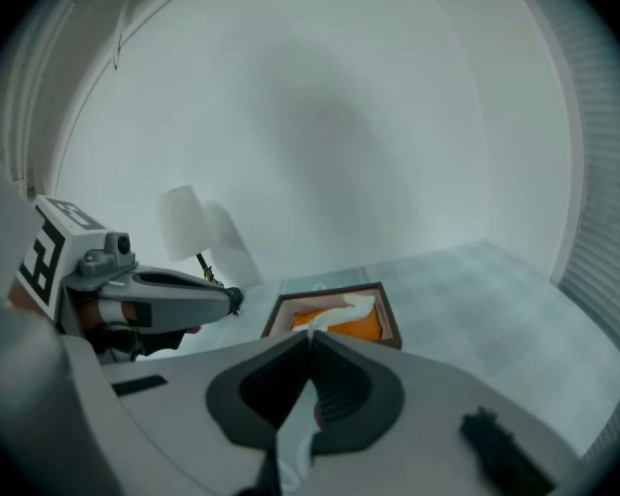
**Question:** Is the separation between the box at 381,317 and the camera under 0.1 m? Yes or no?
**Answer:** No

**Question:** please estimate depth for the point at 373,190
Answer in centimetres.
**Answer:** 41.4 cm.

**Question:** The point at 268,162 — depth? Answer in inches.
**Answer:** It's roughly 16.1 in from the lens.

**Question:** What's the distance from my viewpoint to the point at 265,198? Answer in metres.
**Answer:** That's 0.449 m.

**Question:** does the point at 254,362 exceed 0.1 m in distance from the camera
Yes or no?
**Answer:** No

